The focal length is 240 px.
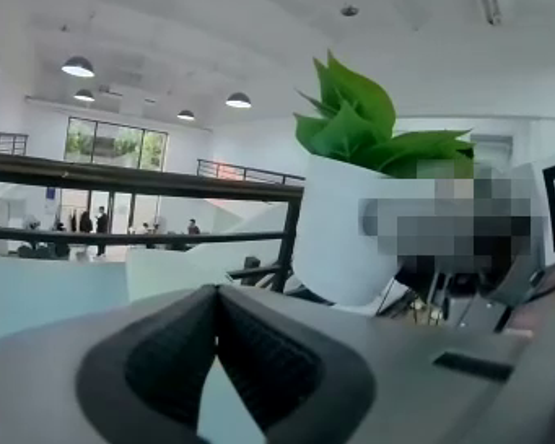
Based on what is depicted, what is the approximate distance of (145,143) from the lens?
609.5 cm

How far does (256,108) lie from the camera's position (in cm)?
567.4

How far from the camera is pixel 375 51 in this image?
369.6 centimetres

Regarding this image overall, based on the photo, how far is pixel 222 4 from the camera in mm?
2742

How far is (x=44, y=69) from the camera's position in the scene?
3.40 metres

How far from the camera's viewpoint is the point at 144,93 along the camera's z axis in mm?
5194

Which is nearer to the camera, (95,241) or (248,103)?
(95,241)

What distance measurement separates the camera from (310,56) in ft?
14.16

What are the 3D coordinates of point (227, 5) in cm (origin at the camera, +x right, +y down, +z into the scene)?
(-59.0, -328.4, 279.0)

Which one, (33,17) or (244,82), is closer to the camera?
(33,17)

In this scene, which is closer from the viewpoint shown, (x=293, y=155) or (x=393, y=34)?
(x=393, y=34)

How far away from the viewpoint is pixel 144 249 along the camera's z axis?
2.022 ft

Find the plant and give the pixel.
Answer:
[357, 220]

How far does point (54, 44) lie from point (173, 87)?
3.24 m

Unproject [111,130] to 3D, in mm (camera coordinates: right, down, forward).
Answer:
(-4562, -2425, 5433)

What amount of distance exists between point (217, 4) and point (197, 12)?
1.345 ft

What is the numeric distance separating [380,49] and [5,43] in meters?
6.62

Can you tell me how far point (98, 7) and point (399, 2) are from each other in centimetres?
475.5
